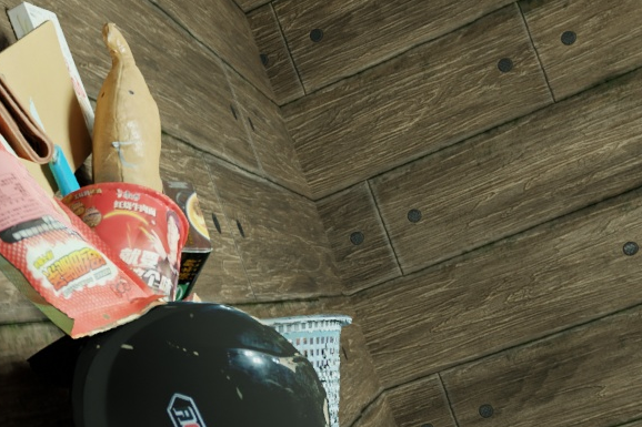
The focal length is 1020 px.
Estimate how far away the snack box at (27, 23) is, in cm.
114.6
